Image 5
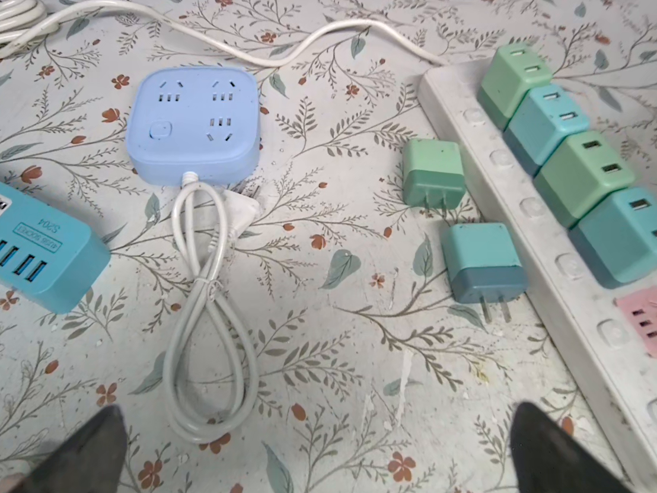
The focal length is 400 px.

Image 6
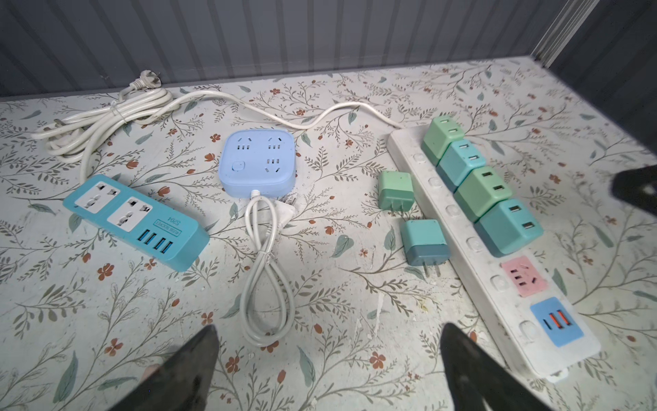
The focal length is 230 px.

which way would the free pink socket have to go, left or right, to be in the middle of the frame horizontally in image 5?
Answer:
left
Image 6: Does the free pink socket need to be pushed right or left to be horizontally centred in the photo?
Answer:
left
